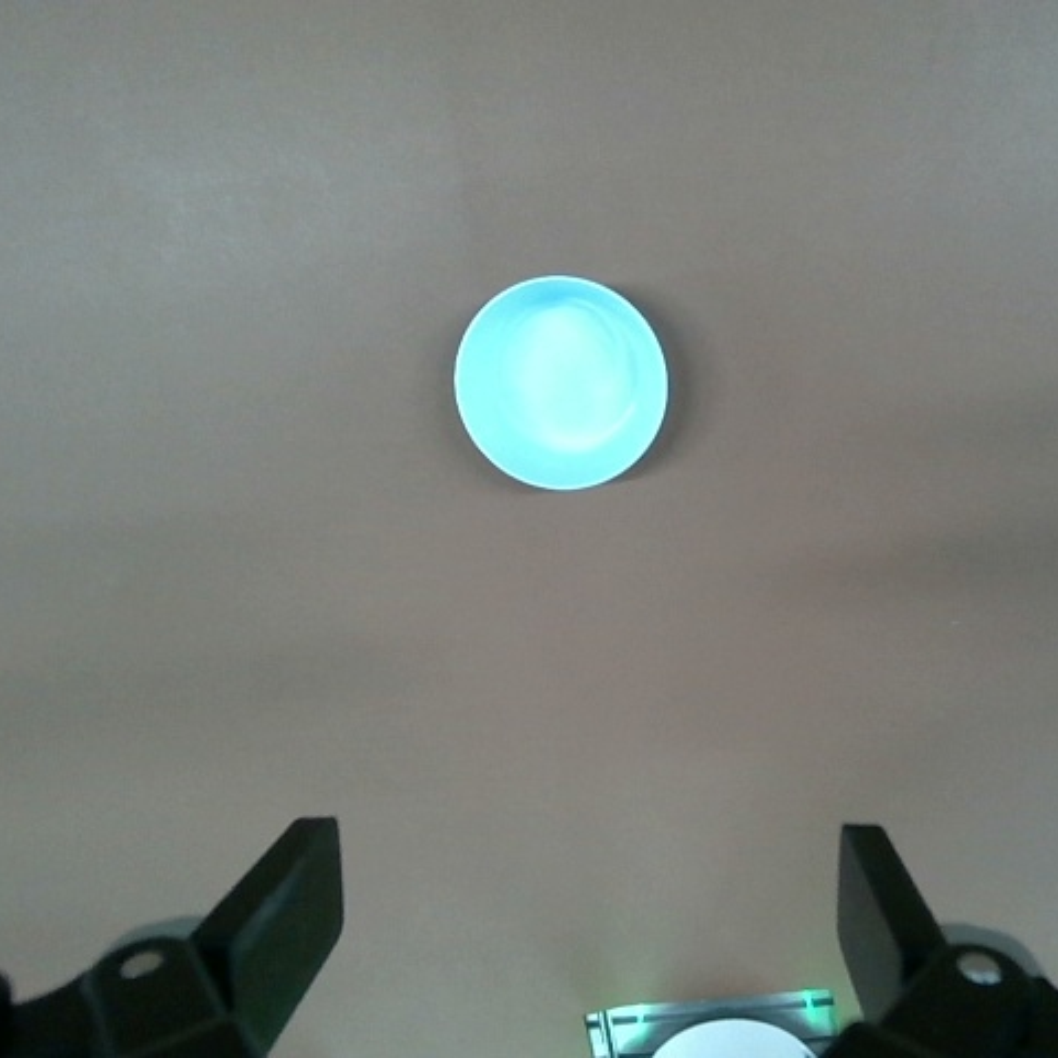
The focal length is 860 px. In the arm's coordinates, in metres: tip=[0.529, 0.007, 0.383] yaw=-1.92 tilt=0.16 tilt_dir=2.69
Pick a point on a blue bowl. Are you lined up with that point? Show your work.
Blue bowl: at (563, 373)
Where the gripper would land: (639, 457)
Error right in the picture ≈ -0.045 m
Error up in the picture ≈ 0.054 m
Picture right, in the arm's axes = (cos(yaw), sin(yaw)) = (cos(-1.92), sin(-1.92)) = (-0.342, -0.940)
Picture up, in the arm's axes = (-sin(yaw), cos(yaw)) = (0.940, -0.342)
Move = error right * picture right + error up * picture up = -0.045 * (-0.342, -0.940) + 0.054 * (0.940, -0.342) = (0.066, 0.024) m
New position = tip + move = (0.529, 0.007) + (0.066, 0.024) = (0.595, 0.031) m
Length of the move = sqrt(0.066^2 + 0.024^2) = 0.070 m
Lined up (within 0.02 m)? 0.070 >= 0.02, so no
